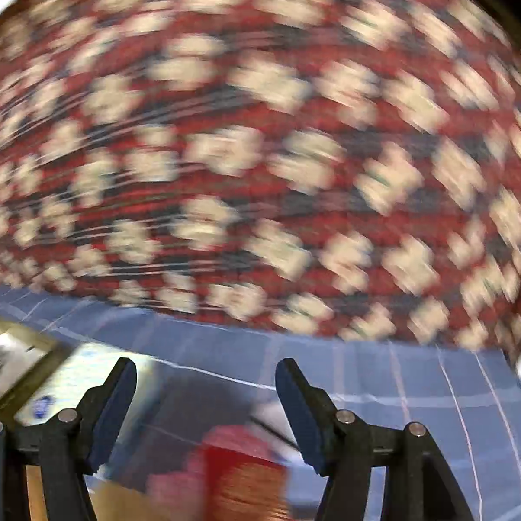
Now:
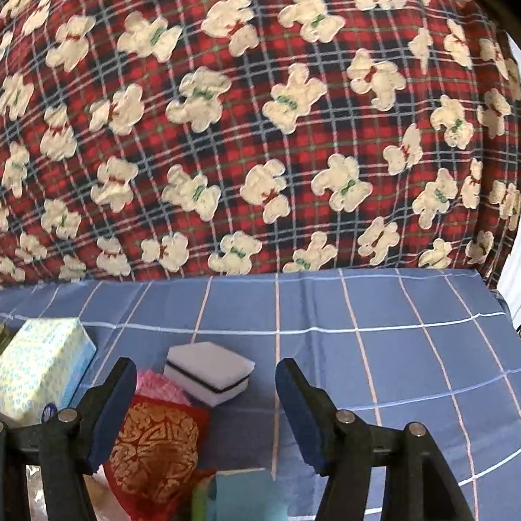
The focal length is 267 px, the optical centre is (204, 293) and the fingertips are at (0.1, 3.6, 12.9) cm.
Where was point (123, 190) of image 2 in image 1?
[212, 231]
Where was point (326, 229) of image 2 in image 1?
[386, 303]
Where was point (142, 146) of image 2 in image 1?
[239, 192]
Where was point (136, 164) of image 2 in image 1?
[229, 208]
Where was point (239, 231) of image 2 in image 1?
[309, 293]
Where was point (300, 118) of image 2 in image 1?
[391, 200]
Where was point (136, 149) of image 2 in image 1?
[232, 194]
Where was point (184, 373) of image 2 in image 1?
[271, 431]
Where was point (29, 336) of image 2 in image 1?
[93, 365]
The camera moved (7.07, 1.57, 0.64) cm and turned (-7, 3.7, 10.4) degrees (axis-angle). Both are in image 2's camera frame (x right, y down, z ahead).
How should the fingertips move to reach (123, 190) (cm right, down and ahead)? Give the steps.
Same point in image 1: (212, 231)
Lens distortion: too large to triangulate
Depth ≈ 30.8 cm
Right of the camera ≈ -10.2 cm
Down from the camera ≈ -13.0 cm
From the fingertips = (right, down, depth) - fingertips = (-10.2, -13.0, 30.8) - (0.1, 3.6, 12.9) = (-10.3, -16.6, 17.9) cm
Between the fingers? no
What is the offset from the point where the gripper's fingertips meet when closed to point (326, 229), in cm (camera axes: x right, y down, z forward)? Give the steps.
Same point in image 1: (386, 303)
Lens distortion: too large to triangulate
Depth ≈ 30.6 cm
Right of the camera ≈ 15.5 cm
Down from the camera ≈ -8.1 cm
From the fingertips = (right, down, depth) - fingertips = (15.5, -8.1, 30.6) - (0.1, 3.6, 12.9) = (15.4, -11.7, 17.7) cm
Between the fingers? no
